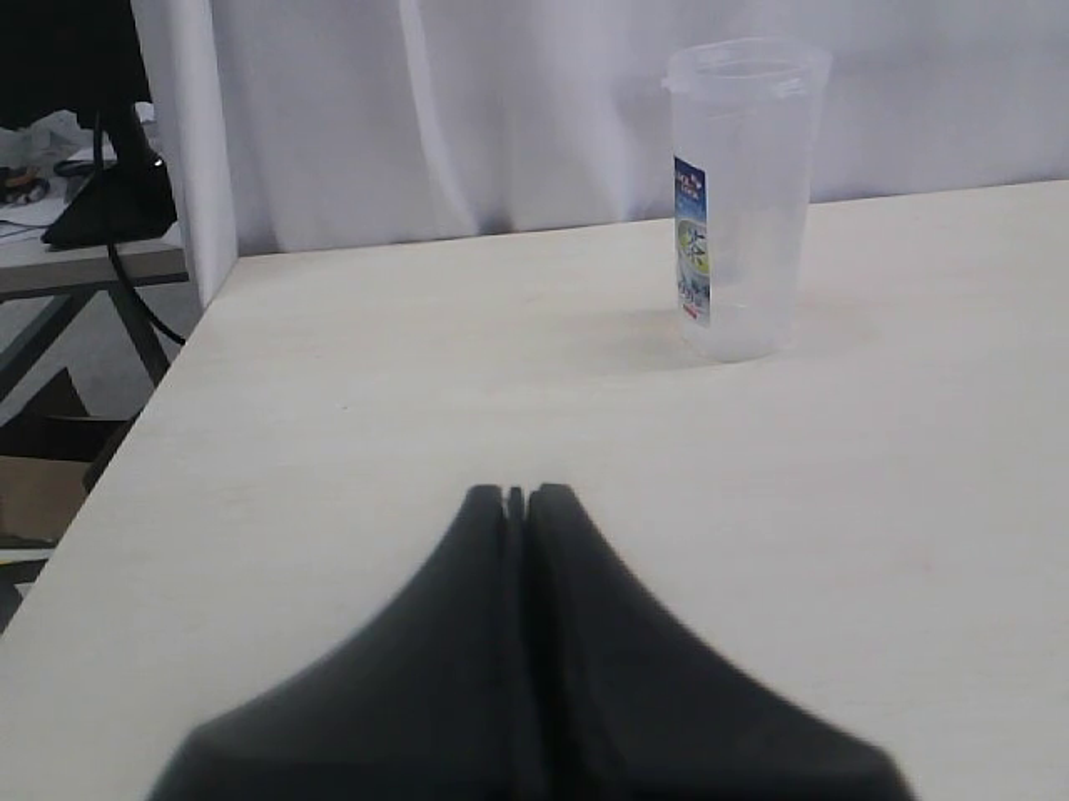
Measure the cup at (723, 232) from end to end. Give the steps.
True size: about 18.0 cm
Opposite edges: (705, 355), (753, 39)
Size in pixels = sqrt((753 - 705)^2 + (355 - 39)^2) = 320 px
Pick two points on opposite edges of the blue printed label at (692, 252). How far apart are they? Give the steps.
True size: about 9.5 cm
Opposite edges: (689, 163), (695, 320)
Size in pixels = sqrt((695 - 689)^2 + (320 - 163)^2) = 157 px
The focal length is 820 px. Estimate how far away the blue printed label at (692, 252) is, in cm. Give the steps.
Depth = focal length * true size / size in pixels = 820 * 9.5 / 157 = 49.6 cm
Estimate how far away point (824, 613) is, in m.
0.339
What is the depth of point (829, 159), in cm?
66.1
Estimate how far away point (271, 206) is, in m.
0.668
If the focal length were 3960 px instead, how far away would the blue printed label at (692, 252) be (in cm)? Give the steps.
Depth = focal length * true size / size in pixels = 3960 * 9.5 / 157 = 239.6 cm
